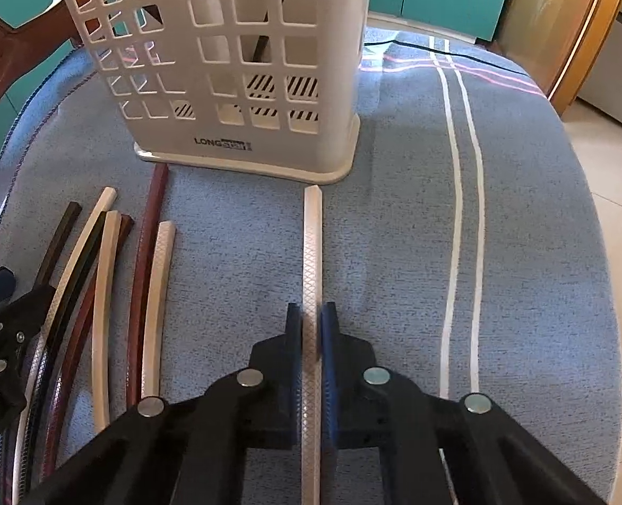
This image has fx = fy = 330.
In terms of distance to the camera, between the spot at 383,375 and the white chopstick located at 312,247 the larger belongs to the white chopstick located at 312,247.
In terms of distance to the camera, between the spot at 372,219 and the spot at 206,80 the larger belongs to the spot at 372,219.
In terms of distance to the camera, between the spot at 380,142 and the spot at 245,124 the larger belongs to the spot at 380,142.
